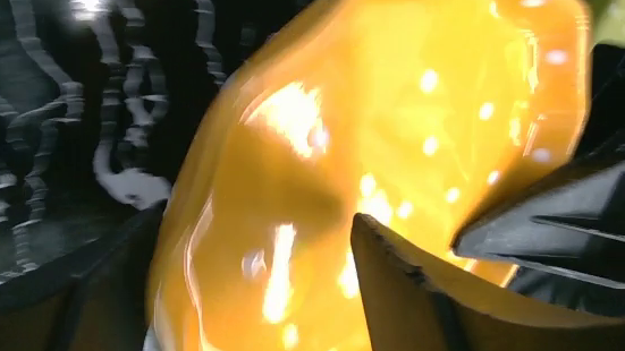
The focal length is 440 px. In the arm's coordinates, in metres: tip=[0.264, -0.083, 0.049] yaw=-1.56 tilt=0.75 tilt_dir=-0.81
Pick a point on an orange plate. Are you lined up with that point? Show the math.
Orange plate: at (422, 94)
Spot straight below the gripper: (257, 223)
Error right in the picture ~ 0.052 m
Error up in the picture ~ 0.042 m
Picture right, in the arm's axes = (cos(yaw), sin(yaw)) = (cos(-1.56), sin(-1.56)) = (0.011, -1.000)
Picture up, in the arm's axes = (-sin(yaw), cos(yaw)) = (1.000, 0.011)
Move = error right * picture right + error up * picture up = 0.052 * (0.011, -1.000) + 0.042 * (1.000, 0.011) = (0.043, -0.052) m
New position = tip + move = (0.264, -0.083) + (0.043, -0.052) = (0.307, -0.135) m
Distance to move = sqrt(0.043**2 + (-0.052)**2) = 0.067 m
Lined up (within 0.02 m)? 0.067 >= 0.02, so no
